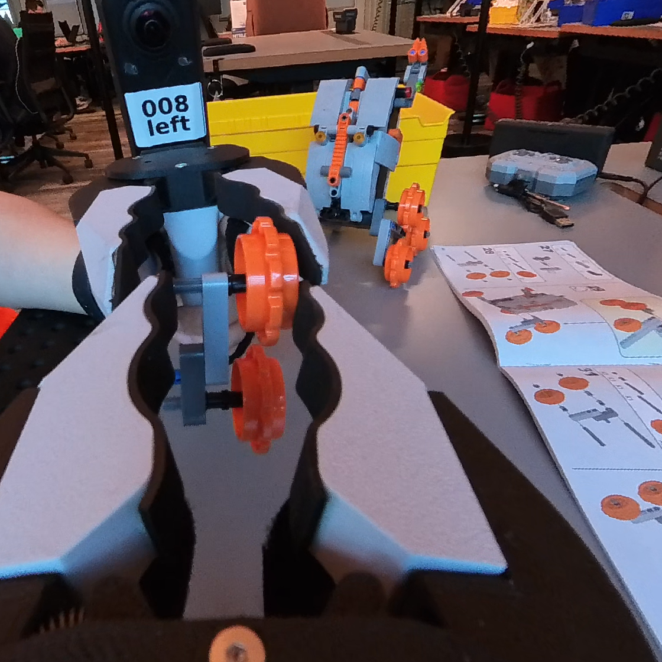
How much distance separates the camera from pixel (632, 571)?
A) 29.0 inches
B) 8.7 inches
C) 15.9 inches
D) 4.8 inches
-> B
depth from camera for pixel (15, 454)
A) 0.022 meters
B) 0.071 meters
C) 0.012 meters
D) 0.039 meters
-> B
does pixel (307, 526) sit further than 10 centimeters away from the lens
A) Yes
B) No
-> B
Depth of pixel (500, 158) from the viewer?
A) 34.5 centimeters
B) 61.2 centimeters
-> B
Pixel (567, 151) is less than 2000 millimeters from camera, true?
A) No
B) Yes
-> B
